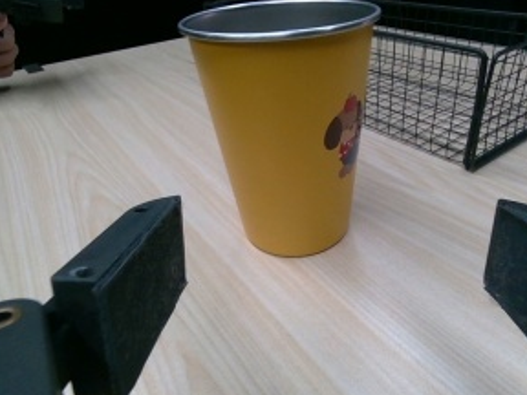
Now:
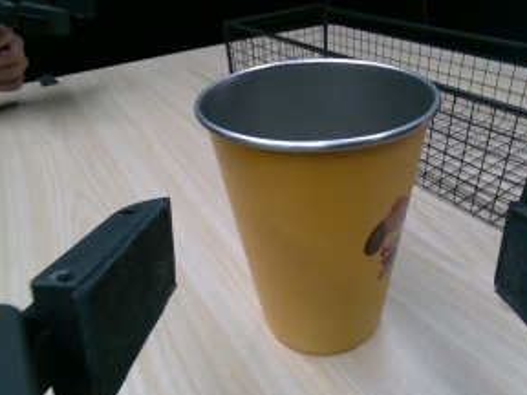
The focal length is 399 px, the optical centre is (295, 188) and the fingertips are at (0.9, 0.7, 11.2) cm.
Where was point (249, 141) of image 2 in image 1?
[223, 37]
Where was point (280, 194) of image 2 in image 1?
[251, 87]
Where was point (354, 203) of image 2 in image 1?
[312, 94]
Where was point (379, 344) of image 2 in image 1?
[347, 248]
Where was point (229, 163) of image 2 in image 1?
[206, 66]
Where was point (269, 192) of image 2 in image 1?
[242, 87]
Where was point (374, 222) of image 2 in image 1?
[330, 116]
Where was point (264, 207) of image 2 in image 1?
[238, 103]
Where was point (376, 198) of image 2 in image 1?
[330, 91]
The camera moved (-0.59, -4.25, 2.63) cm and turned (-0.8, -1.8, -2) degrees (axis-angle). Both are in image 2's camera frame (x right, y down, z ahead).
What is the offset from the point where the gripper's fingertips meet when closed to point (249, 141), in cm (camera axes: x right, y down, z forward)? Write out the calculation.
Match in image 1: (223, 37)
Lens distortion: small
With the camera's turn undone = (223, 37) rotated by (0.8, 1.8, 2) degrees = (241, 29)
Disparity in y = 29 - 141 = -112 px
Pixels from centre = 29 - 188 = -159 px
Depth = (focal length * move down - pixels from centre * move ahead) / disparity = (399 * (-4.25) - (-159) * 2.63) / (-112) = (-1695.75 - (-418.17)) / (-112) = -1277.58 / (-112) = 11.4 cm
Right of the camera = (x - centre x) * depth / focal length = (249 - 295) * 11.4 / 399 = -1.3 cm
Down from the camera = (y - centre y) * depth / focal length = (141 - 188) * 11.4 / 399 = -1.3 cm
Offset = (right, down, depth) - fingertips = (-1.3, -1.3, 11.4) - (0.9, 0.7, 11.2) = (-2.2, -2.0, 0.2) cm
If I closed now, would that point be between the fingertips? no
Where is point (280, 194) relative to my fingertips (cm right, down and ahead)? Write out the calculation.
Match in image 1: (251, 87)
Lens distortion: small
With the camera's turn undone = (251, 87) rotated by (0.8, 1.8, 2) degrees = (267, 80)
Disparity in y = 80 - 194 = -114 px
Pixels from centre = 80 - 188 = -108 px
Depth = (focal length * move down - pixels from centre * move ahead) / disparity = (399 * (-4.25) - (-108) * 2.63) / (-114) = (-1695.75 - (-284.04)) / (-114) = -1411.71 / (-114) = 12.4 cm
Right of the camera = (x - centre x) * depth / focal length = (280 - 295) * 12.4 / 399 = -0.5 cm
Down from the camera = (y - centre y) * depth / focal length = (194 - 188) * 12.4 / 399 = 0.2 cm
Offset = (right, down, depth) - fingertips = (-0.5, 0.2, 12.4) - (0.9, 0.7, 11.2) = (-1.4, -0.5, 1.2) cm
If I closed now, would that point be between the fingertips? maybe
